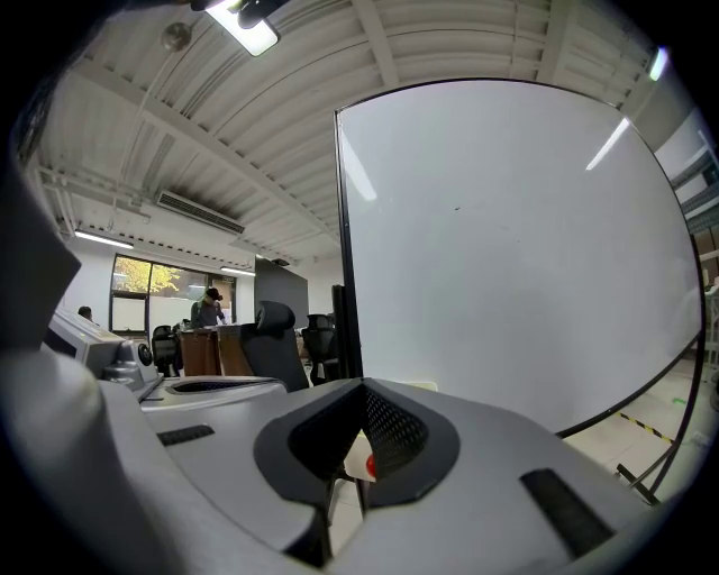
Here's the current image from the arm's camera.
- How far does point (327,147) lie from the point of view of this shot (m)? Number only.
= 1.611
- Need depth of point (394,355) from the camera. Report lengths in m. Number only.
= 0.254
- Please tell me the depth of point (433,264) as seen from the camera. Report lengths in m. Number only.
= 0.251
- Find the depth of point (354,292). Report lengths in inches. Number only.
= 11.3
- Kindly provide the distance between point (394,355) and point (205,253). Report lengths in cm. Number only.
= 451.6
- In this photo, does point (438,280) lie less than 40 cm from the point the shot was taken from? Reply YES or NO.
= YES
